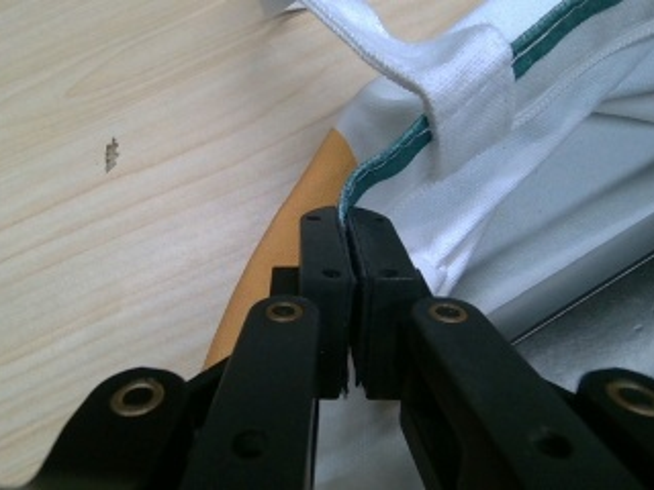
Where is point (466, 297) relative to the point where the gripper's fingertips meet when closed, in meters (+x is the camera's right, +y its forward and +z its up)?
(0.044, 0.049, -0.017)

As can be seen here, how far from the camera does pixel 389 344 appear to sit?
0.284 feet

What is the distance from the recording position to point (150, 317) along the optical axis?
16.5cm

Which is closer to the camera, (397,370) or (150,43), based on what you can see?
(397,370)

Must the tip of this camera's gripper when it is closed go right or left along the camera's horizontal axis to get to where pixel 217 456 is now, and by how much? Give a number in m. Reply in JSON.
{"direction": "left", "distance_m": 0.018}

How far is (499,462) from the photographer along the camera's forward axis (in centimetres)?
5.0

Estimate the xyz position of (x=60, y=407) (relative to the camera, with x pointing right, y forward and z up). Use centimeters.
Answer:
(-9.7, 15.6, -5.9)

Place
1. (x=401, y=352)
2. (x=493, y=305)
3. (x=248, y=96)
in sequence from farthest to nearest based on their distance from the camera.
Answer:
(x=248, y=96) → (x=493, y=305) → (x=401, y=352)

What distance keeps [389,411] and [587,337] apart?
73mm

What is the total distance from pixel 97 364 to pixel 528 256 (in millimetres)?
164

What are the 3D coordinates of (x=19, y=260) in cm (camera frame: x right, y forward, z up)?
(-12.4, 17.4, -0.6)

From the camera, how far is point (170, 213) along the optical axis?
0.178 meters

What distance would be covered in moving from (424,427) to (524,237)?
0.113 meters

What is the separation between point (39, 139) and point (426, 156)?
171 millimetres

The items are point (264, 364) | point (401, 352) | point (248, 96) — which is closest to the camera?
point (264, 364)

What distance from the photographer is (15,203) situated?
0.182m

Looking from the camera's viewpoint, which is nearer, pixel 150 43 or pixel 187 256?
pixel 187 256

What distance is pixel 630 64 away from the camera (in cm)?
16.3

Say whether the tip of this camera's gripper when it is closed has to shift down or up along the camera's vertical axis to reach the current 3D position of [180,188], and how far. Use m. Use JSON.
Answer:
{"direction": "up", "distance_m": 0.025}

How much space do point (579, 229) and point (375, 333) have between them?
0.392 feet

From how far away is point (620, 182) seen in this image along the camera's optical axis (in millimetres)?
172

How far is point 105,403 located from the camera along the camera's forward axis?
5.8cm

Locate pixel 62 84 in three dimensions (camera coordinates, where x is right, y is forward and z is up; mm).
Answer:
(-122, 200, 74)

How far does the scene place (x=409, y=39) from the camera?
0.199 m

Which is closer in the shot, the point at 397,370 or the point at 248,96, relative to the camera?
the point at 397,370

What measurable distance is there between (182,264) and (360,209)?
8.2cm

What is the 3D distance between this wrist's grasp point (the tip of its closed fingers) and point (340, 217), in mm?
13
